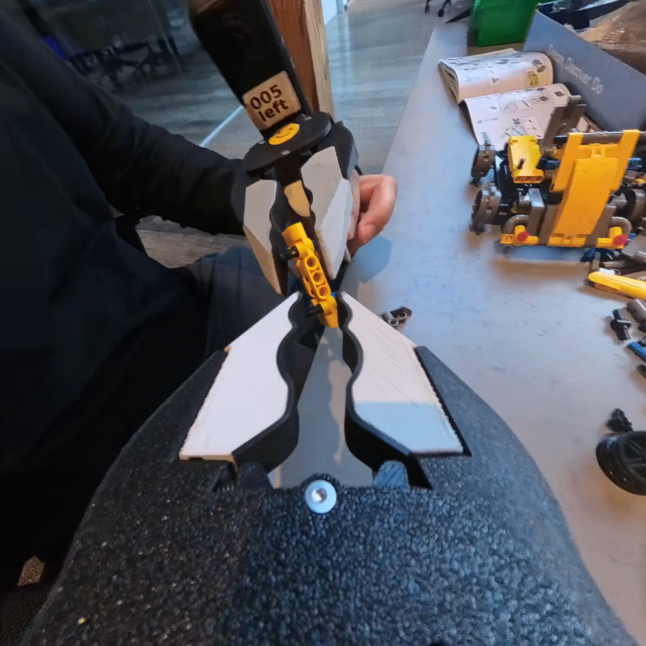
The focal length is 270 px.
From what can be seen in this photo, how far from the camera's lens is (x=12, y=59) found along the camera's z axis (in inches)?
9.03

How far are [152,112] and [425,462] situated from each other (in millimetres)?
3964

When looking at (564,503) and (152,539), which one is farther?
(564,503)

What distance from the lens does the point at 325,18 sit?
143.43 inches

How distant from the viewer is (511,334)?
209mm

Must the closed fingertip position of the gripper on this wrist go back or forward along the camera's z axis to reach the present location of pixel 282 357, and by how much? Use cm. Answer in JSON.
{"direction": "back", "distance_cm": 6.0}

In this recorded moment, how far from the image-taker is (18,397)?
191 millimetres

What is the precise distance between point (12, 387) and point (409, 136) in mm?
508

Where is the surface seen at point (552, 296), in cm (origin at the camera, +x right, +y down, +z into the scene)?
(18.7, -2.1, 22.1)

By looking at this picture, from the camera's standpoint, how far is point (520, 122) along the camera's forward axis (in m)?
0.355

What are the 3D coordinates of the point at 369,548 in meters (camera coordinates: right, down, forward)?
(0.008, 0.037, 0.045)

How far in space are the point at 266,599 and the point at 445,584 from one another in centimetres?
2.7

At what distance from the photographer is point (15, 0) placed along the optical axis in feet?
9.086

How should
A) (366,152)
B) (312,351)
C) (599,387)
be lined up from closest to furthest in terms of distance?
(599,387)
(312,351)
(366,152)

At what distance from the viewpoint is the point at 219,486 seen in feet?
0.189

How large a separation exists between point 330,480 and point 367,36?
4.498m

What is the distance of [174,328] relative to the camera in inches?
12.20

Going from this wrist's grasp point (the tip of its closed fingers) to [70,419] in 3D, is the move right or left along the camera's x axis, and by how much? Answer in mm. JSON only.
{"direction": "left", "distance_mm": 203}

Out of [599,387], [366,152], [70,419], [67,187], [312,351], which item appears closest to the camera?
[599,387]

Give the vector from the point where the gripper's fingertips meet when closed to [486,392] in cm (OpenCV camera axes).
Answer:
(11.5, 6.3, 3.7)

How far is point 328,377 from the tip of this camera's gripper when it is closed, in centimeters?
8.4

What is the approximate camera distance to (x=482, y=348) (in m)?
0.207

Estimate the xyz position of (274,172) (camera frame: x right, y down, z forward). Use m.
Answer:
(-0.035, -0.109, 0.197)

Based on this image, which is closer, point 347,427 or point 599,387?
point 347,427

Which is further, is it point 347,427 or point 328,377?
point 328,377

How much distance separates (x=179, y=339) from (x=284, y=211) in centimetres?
21.0

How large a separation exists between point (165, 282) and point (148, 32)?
15.628ft
